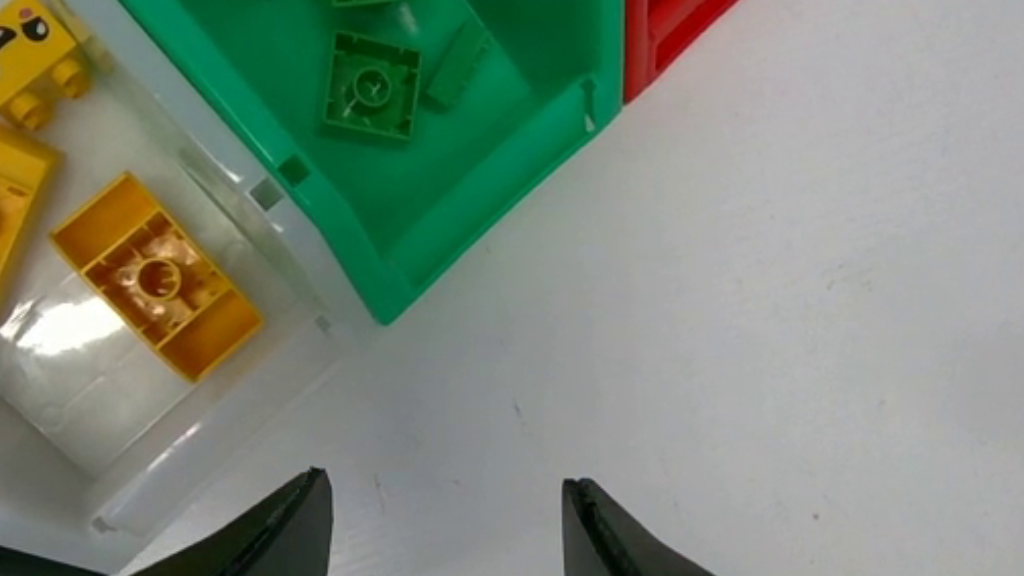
Q: Would turning the camera left swing it away from or toward the orange lego at (123,243)?
A: toward
Q: Would the NumPy slice img[:, img.shape[1] // 2:] include the orange lego at (123,243)?
A: no
